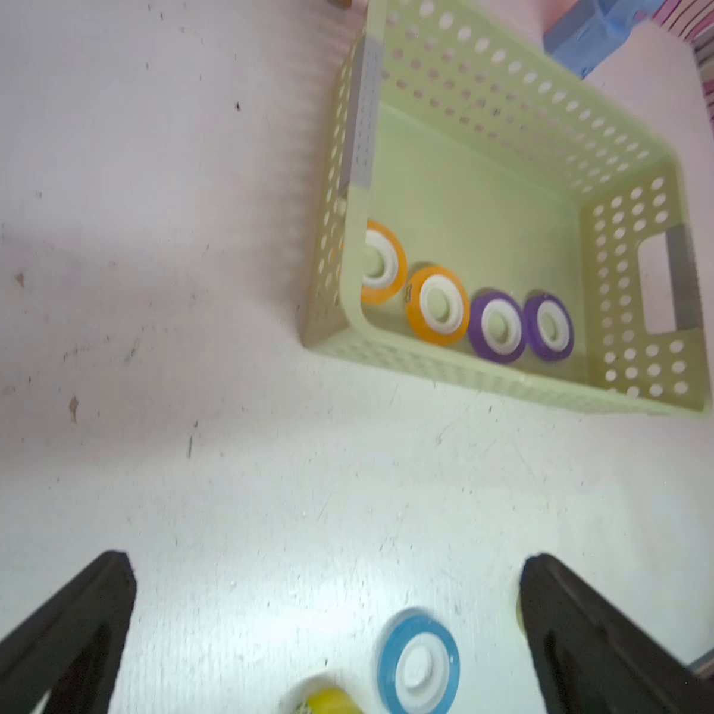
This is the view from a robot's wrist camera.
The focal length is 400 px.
sideways alignment to the pale yellow-green storage box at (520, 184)	Right: 17.3 cm
the blue tape roll at (413, 626) lateral offset from jaws	Right: 5.0 cm
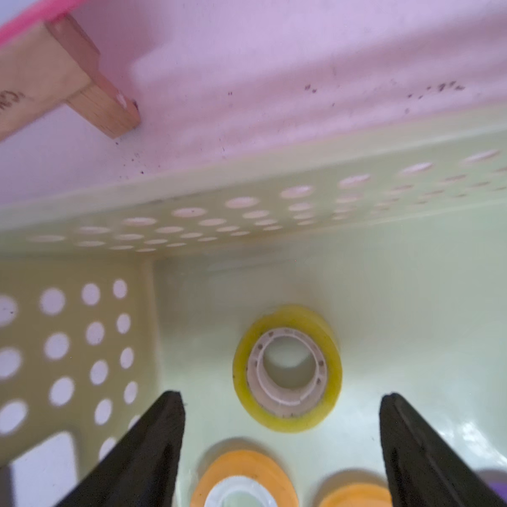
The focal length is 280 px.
sideways alignment to the pale yellow-green storage box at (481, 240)	Right: 9.1 cm
